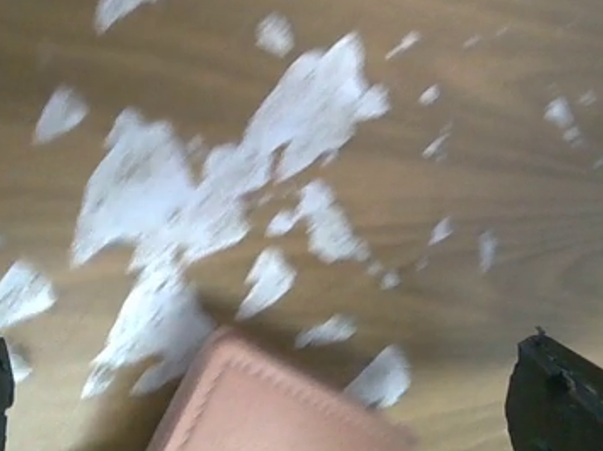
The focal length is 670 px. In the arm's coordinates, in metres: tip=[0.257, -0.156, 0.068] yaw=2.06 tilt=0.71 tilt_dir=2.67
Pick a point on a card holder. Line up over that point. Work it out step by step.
Card holder: at (263, 443)
Going straight down, the gripper lands at: (97, 291)
Gap right in the picture ≈ 0.031 m
Gap up in the picture ≈ -0.037 m
Picture right, in the arm's axes = (cos(yaw), sin(yaw)) = (cos(2.06), sin(2.06)) = (-0.470, 0.883)
Picture up, in the arm's axes = (-sin(yaw), cos(yaw)) = (-0.883, -0.470)
Move = gap right × picture right + gap up × picture up = 0.031 × (-0.470, 0.883) + (-0.037) × (-0.883, -0.470) = (0.018, 0.045) m
Goal = tip + move = (0.257, -0.156) + (0.018, 0.045) = (0.275, -0.111) m
Distance to move = √(0.018² + 0.045²) = 0.048 m
Lined up to begin with (within 0.02 m)? 0.048 ≥ 0.02, so no
